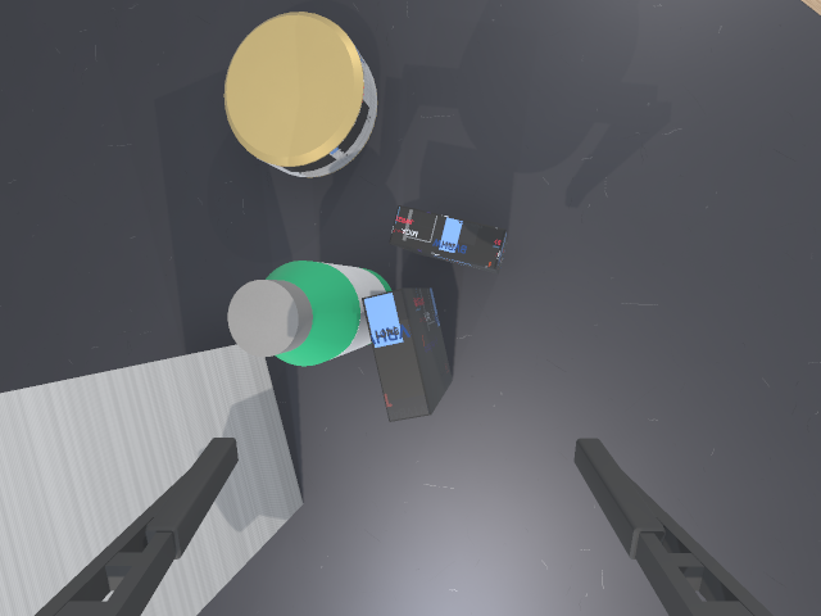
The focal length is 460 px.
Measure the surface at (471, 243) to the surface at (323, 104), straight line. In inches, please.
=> 4.7in
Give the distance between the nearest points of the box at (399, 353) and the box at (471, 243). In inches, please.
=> 0.7in
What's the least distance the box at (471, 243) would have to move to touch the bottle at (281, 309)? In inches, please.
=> 1.0in
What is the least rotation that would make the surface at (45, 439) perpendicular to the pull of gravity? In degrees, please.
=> 90°
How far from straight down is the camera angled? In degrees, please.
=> 13°
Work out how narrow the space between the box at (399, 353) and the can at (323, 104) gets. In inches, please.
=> 3.4in
